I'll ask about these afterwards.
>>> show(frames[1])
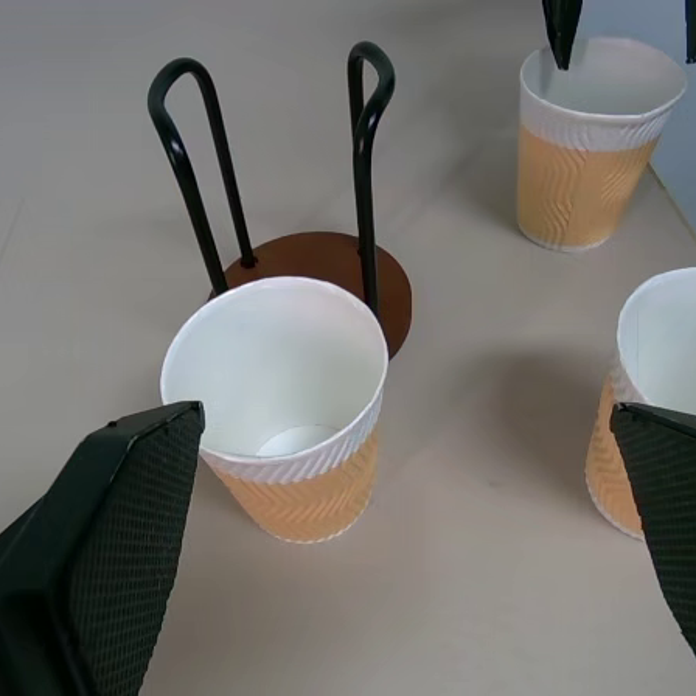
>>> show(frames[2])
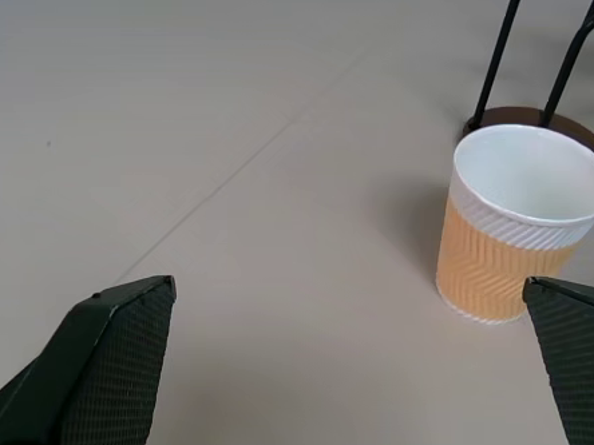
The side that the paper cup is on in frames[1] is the right.
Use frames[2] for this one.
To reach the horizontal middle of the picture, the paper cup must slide left.
